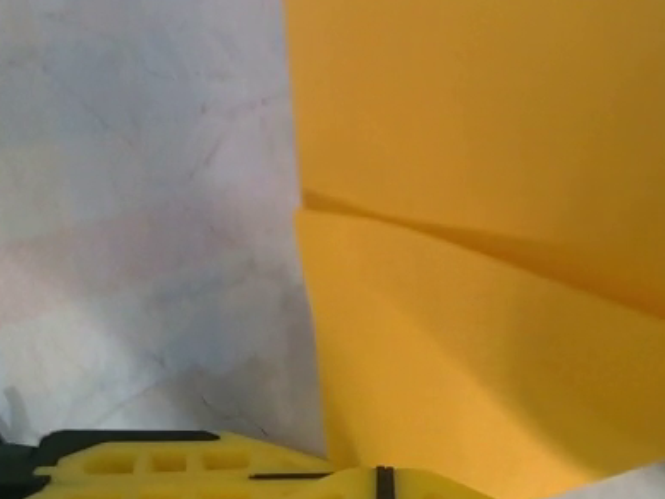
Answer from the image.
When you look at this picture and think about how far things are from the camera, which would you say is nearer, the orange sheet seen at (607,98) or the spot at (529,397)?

The orange sheet seen at (607,98)

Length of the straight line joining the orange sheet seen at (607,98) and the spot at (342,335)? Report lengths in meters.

About 0.073 m

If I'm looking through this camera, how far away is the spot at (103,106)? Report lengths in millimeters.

About 189 mm

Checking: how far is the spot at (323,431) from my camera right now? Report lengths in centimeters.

About 15.4 cm

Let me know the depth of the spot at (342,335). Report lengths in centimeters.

About 13.7 cm

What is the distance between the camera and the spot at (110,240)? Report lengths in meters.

About 0.211 m

